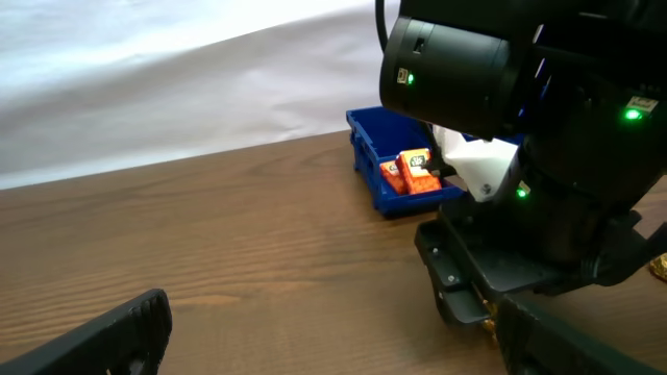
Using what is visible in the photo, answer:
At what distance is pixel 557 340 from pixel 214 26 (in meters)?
0.564

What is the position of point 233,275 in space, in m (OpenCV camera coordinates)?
(-0.094, 0.089, 0.345)

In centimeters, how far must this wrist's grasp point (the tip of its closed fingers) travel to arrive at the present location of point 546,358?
5.3

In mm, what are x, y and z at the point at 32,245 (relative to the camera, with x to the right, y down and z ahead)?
(-379, 73, 432)

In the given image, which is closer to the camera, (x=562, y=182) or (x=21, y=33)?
(x=562, y=182)

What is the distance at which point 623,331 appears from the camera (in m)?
0.249

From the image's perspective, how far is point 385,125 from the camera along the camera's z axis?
1.605 ft

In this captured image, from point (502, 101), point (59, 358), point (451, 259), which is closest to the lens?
point (59, 358)

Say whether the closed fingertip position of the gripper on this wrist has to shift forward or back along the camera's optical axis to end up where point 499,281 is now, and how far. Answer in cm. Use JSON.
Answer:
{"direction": "forward", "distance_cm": 8.3}

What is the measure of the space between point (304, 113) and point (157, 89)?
0.242 meters

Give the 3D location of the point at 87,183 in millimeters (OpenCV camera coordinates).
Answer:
(-403, -8, 564)

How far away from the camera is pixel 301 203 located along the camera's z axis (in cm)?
44.2

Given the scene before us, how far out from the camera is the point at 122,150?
58.7 centimetres

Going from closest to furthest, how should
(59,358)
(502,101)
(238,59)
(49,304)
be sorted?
1. (59,358)
2. (502,101)
3. (49,304)
4. (238,59)

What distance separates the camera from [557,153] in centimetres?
15.1

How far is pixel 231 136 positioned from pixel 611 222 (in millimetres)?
551

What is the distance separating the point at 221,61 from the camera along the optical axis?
0.535m

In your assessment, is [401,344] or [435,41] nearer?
[435,41]

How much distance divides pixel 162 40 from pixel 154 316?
529 mm

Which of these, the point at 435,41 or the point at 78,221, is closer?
the point at 435,41

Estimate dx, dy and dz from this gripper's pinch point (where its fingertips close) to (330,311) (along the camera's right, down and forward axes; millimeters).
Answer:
(4, 72, 198)

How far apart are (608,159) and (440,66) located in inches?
3.08

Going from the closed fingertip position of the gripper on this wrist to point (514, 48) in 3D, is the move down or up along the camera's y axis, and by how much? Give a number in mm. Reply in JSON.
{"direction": "up", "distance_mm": 92}

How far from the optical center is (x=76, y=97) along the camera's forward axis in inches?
20.89

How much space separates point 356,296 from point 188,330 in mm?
152

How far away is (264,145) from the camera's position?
0.617 m

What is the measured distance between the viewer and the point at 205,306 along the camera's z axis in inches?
12.41
